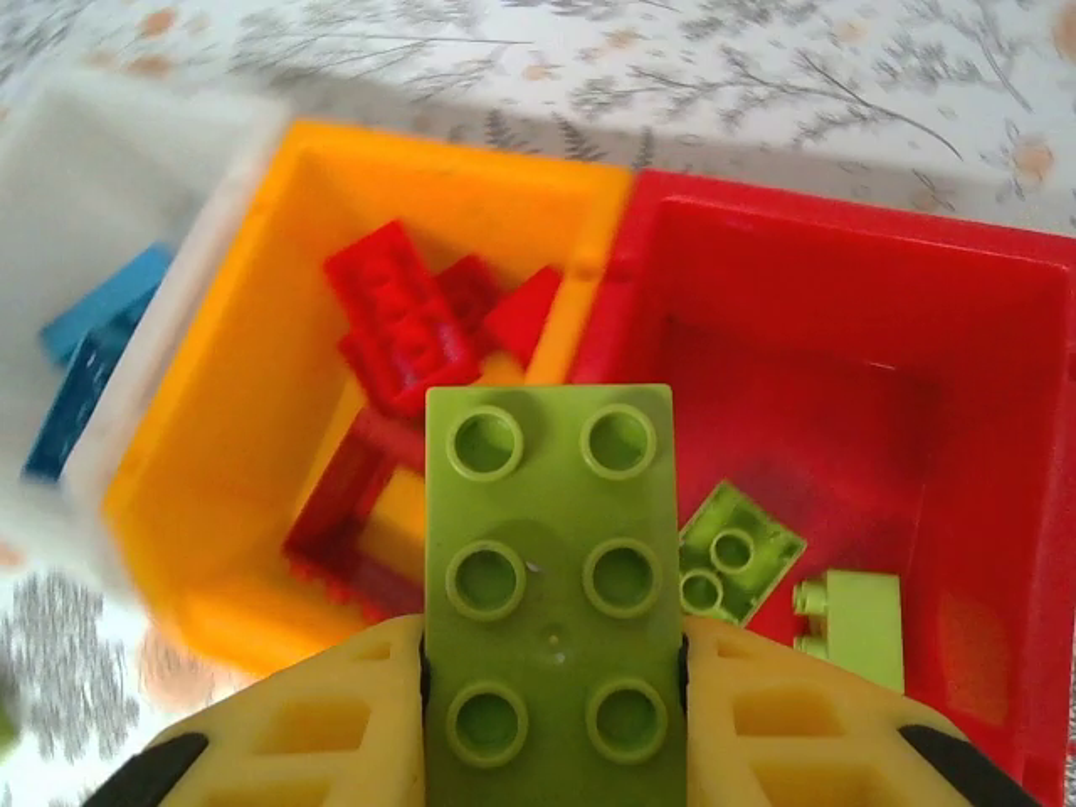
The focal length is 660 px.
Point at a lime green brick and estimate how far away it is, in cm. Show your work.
Pixel: (555, 622)
Endpoints: (427, 596), (676, 596)
Apparent span = 676 - 427 = 249 px
Physical span ≈ 3.0 cm
Depth = focal length * physical span / apparent span = 660 * 3.0 / 249 = 8.0 cm
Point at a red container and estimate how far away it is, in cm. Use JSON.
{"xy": [865, 360], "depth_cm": 23.1}
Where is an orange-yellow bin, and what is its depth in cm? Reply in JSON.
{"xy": [253, 411], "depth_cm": 22.3}
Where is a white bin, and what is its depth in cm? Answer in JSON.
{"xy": [118, 163], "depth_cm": 28.4}
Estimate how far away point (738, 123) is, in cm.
27.7
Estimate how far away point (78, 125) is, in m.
0.26
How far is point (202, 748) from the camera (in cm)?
6.0
